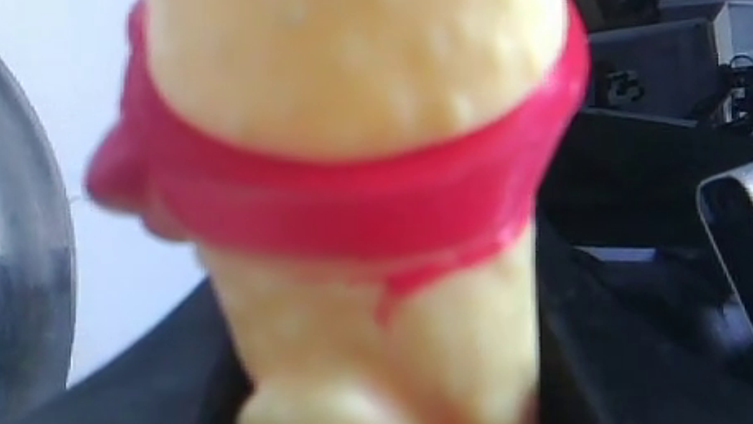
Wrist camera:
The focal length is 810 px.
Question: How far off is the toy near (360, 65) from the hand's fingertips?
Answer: 61 mm

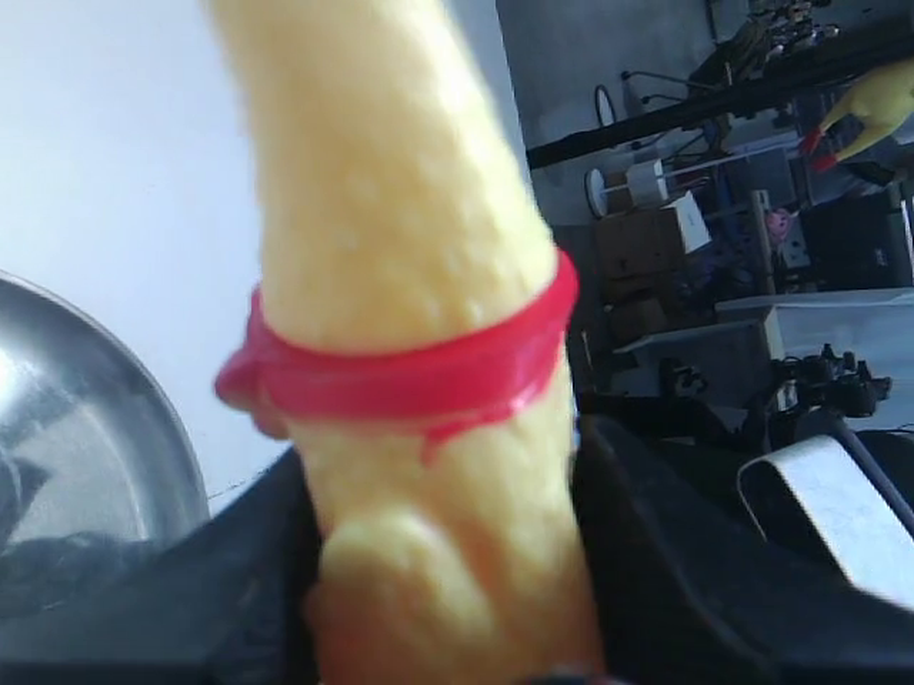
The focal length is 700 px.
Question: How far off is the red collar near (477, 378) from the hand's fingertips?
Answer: 51 mm

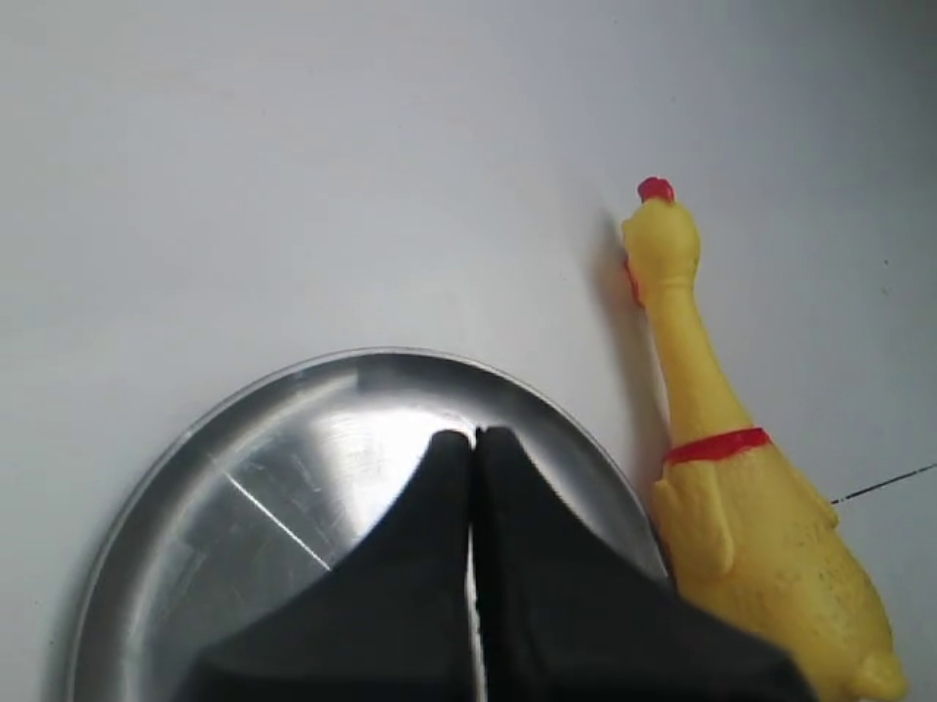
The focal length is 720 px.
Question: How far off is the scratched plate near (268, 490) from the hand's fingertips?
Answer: 214 mm

